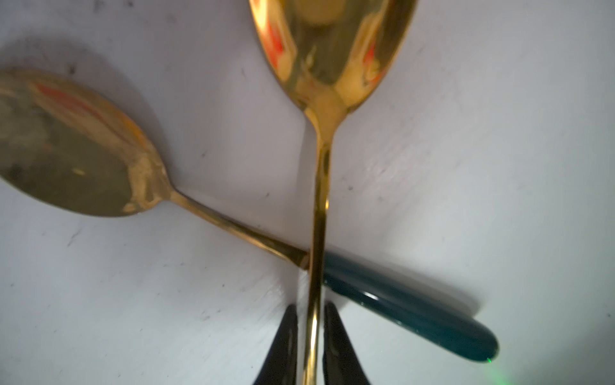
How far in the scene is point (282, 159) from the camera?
6.7 cm

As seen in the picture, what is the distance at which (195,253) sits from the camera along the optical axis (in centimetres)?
8.0

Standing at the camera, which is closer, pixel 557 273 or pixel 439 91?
pixel 439 91

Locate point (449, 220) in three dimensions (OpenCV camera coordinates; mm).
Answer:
(51, 9, 76)

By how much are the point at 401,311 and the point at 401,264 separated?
0.015 metres

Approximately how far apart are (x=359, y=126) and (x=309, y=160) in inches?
0.70

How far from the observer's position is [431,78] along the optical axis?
0.060 m

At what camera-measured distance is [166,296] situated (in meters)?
0.086

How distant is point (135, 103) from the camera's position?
60 millimetres

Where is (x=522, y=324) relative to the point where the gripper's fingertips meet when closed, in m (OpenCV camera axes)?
(0.097, 0.005, 0.001)

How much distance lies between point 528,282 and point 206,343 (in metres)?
0.139

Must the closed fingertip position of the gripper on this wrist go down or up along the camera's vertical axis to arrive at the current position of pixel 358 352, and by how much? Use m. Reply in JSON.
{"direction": "down", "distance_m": 0.020}

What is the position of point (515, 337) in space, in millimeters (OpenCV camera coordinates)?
(97, 63, 100)

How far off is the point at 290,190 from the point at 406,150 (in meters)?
0.038

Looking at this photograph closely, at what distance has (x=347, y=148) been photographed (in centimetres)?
6.7

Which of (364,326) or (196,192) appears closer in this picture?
(196,192)

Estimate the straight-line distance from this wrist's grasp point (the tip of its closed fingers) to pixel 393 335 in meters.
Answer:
0.041

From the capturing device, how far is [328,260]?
76 millimetres

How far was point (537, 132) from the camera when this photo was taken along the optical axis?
0.216 feet

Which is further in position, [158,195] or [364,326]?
[364,326]

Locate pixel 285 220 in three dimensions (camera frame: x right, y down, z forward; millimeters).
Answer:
(-7, 9, 75)

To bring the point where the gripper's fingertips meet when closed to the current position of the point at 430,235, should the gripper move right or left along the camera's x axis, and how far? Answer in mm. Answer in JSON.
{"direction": "right", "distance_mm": 45}

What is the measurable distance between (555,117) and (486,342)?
0.077 m

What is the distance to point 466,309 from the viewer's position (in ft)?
0.304

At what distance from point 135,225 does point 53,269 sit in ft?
0.128
